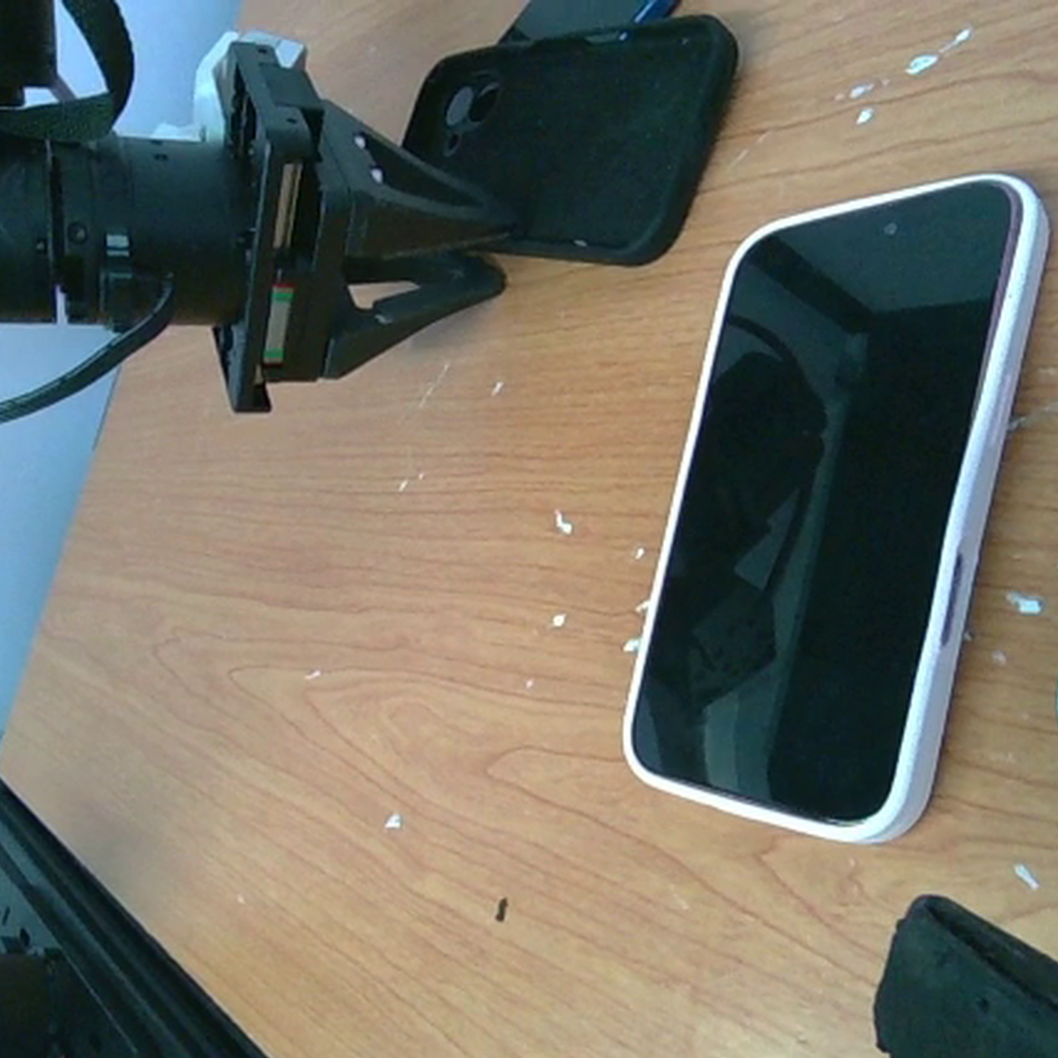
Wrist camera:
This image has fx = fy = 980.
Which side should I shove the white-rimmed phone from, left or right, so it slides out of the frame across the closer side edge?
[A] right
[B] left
B
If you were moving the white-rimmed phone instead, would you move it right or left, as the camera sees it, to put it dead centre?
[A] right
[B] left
B
